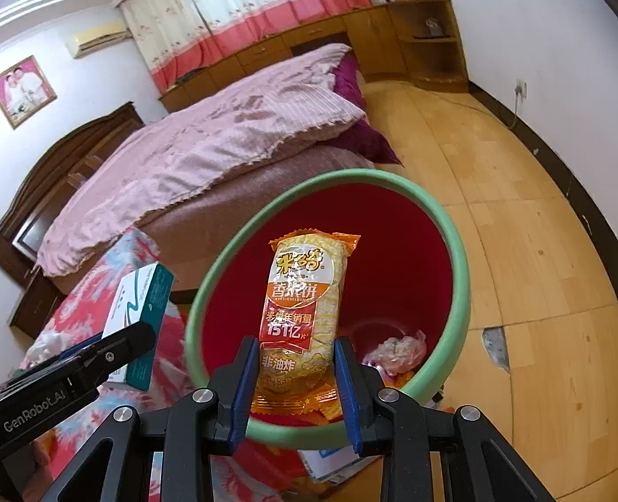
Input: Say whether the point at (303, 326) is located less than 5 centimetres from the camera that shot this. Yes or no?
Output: no
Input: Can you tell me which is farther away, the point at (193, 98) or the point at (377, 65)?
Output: the point at (193, 98)
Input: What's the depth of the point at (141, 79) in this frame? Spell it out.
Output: two hundred thirty-three centimetres
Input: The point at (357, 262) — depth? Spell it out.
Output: thirty-four centimetres
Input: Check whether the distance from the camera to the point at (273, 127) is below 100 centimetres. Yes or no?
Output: yes
